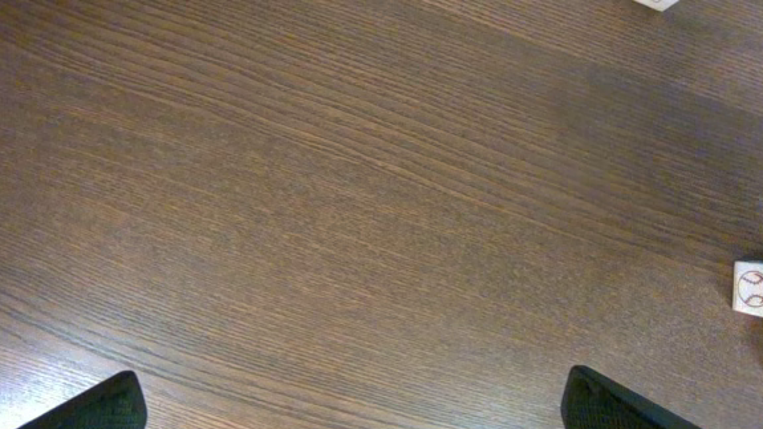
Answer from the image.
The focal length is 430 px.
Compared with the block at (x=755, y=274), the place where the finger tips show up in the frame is lower.
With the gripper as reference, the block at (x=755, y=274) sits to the right.
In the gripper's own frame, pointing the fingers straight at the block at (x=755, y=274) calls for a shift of 23cm to the right and 5cm down.
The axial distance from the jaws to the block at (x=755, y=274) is 14cm.
